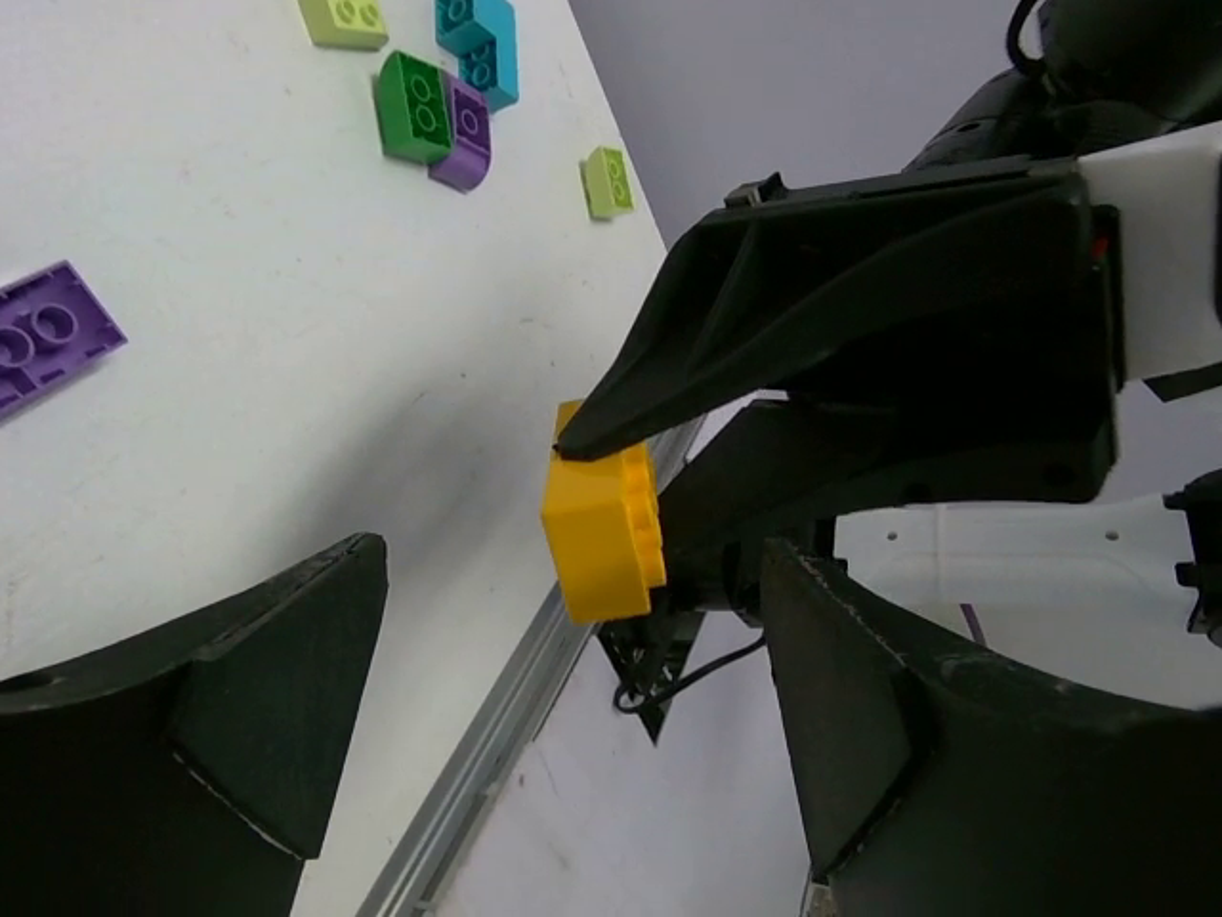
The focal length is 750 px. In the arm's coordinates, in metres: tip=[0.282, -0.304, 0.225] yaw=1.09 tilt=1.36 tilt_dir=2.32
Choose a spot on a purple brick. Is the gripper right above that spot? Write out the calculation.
Purple brick: at (58, 329)
Going straight down, the gripper lands at: (80, 605)
Error right in the picture ≈ -0.033 m
Error up in the picture ≈ 0.087 m
Picture right, in the arm's axes = (cos(yaw), sin(yaw)) = (cos(1.09), sin(1.09)) = (0.462, 0.887)
Picture up, in the arm's axes = (-sin(yaw), cos(yaw)) = (-0.887, 0.462)
Move = error right × picture right + error up × picture up = -0.033 × (0.462, 0.887) + 0.087 × (-0.887, 0.462) = (-0.092, 0.011) m
Target = tip + move = (0.282, -0.304) + (-0.092, 0.011) = (0.190, -0.293) m
Length of the move = √((-0.092)² + 0.011²) = 0.093 m
Lined up (within 0.02 m)? 0.093 ≥ 0.02, so no
